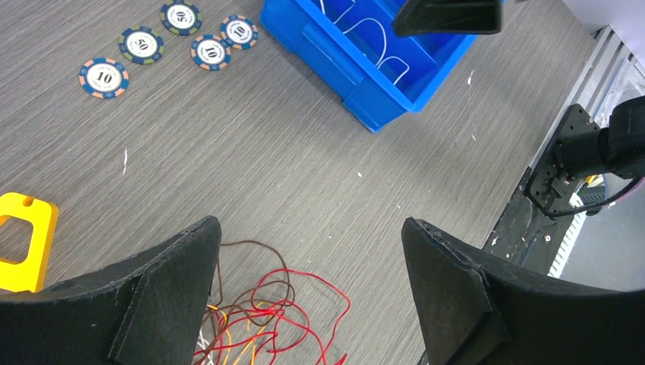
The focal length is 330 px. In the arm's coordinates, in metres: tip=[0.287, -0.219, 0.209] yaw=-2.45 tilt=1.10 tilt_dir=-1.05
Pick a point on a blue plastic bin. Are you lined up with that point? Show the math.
Blue plastic bin: pixel (341, 55)
Where the gripper would land if lowered vertically: (257, 237)
Gap right in the picture ≈ 0.065 m
Gap up in the picture ≈ 0.176 m
Picture right, in the arm's axes = (cos(yaw), sin(yaw)) = (cos(-2.45), sin(-2.45)) = (-0.770, -0.638)
Picture up, in the arm's axes = (-sin(yaw), cos(yaw)) = (0.638, -0.770)
Move = gap right × picture right + gap up × picture up = 0.065 × (-0.770, -0.638) + 0.176 × (0.638, -0.770) = (0.062, -0.177) m
New position = tip + move = (0.287, -0.219) + (0.062, -0.177) = (0.349, -0.396) m
Distance to move = √(0.062² + (-0.177)²) = 0.188 m
Lined up (within 0.02 m)? 0.188 ≥ 0.02, so no
